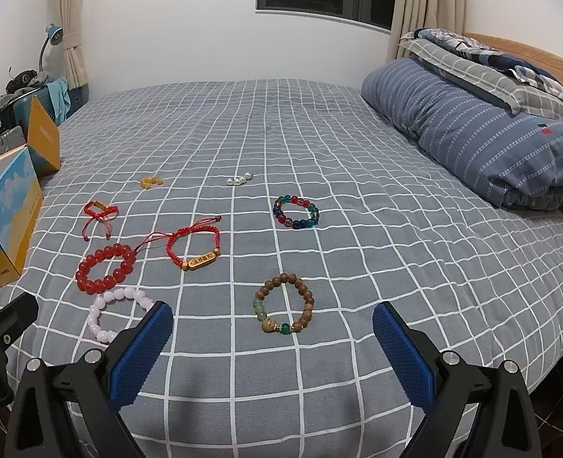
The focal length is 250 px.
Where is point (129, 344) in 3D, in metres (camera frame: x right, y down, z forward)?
(-0.054, 0.041, 0.069)

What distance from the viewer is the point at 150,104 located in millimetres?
836

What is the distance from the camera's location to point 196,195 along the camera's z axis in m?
0.332

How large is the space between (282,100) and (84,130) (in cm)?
79.9

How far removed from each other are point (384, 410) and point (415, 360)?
0.115 meters

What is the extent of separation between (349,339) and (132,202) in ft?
1.067

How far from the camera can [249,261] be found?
24.8cm

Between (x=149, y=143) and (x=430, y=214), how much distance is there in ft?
2.041

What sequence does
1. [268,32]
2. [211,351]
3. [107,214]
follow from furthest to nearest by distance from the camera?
[268,32] > [107,214] > [211,351]

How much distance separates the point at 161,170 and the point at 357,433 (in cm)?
46.1

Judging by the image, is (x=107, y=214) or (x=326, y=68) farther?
(x=326, y=68)

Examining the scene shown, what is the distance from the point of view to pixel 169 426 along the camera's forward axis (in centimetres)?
11.6

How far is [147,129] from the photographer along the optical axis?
0.631 meters

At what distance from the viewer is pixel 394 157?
0.546 m

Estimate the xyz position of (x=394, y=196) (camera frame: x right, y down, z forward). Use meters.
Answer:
(0.182, -0.053, 0.370)

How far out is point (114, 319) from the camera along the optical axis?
0.589ft

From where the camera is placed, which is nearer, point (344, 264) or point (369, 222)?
point (344, 264)

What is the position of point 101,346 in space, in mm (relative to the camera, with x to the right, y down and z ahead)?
(-153, 98, 152)

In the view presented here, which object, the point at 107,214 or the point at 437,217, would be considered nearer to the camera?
the point at 107,214

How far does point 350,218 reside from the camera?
1.039 feet

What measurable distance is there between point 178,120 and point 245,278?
676mm

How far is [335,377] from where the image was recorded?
0.160 metres

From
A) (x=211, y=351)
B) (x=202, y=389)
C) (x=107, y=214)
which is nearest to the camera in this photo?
(x=202, y=389)
